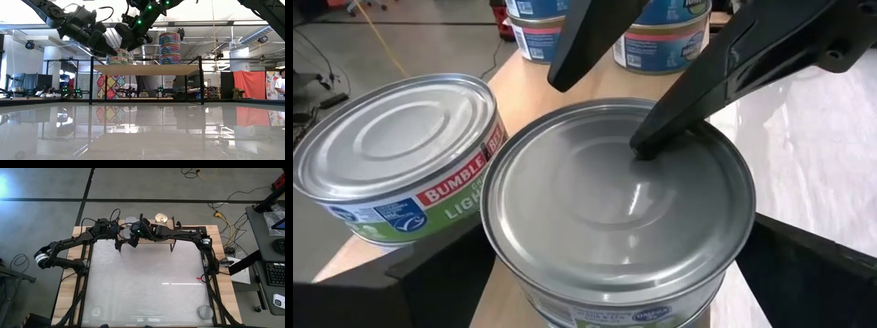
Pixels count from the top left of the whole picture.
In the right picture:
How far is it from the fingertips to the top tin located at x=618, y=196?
~16 mm

